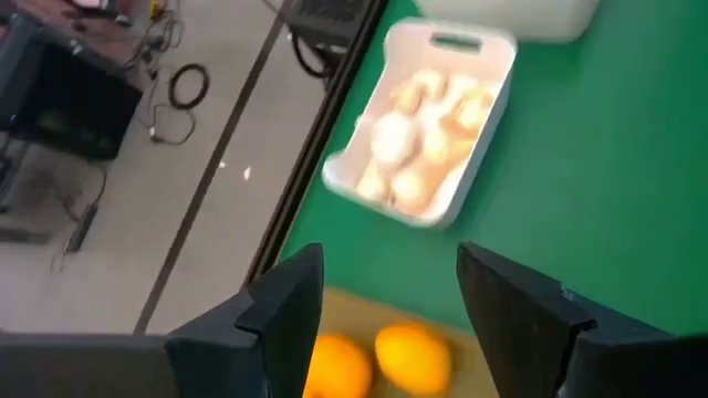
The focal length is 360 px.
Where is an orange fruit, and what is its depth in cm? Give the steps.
Location: (414, 357)
Edges: (377, 359), (450, 359)
Apparent size = 450 - 377 = 73 px
Physical size: about 6.8 cm
Depth = focal length * physical size / apparent size = 360 * 6.8 / 73 = 33.5 cm
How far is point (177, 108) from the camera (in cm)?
195.7
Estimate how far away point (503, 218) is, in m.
0.372
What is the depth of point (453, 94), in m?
0.415
